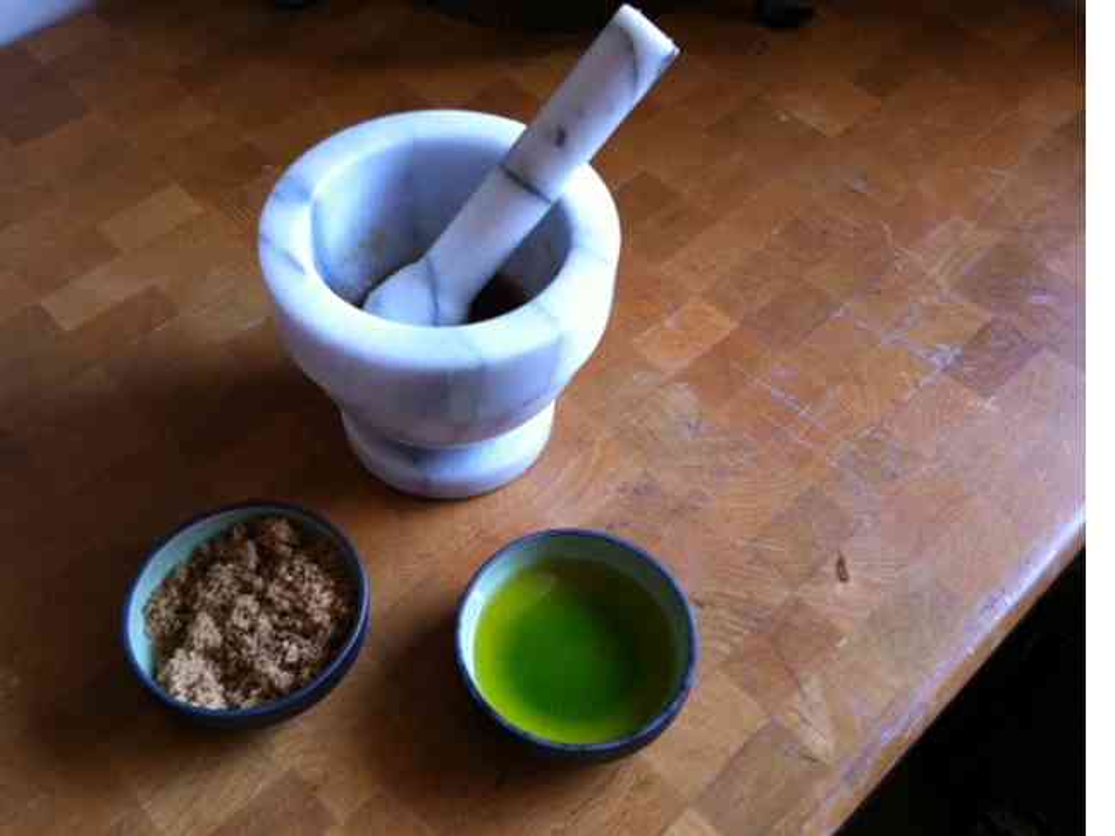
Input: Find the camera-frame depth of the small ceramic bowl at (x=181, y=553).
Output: 66.1 centimeters.
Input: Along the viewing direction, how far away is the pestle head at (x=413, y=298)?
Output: 67.4 centimeters.
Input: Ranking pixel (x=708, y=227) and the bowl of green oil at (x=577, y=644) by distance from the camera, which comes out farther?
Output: Pixel (x=708, y=227).
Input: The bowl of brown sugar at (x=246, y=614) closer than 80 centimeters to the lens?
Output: Yes.
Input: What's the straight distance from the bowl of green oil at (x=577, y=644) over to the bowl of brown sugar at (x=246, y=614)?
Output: 11.9 centimeters.
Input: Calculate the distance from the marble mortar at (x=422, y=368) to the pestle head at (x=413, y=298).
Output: 6.5 centimeters.
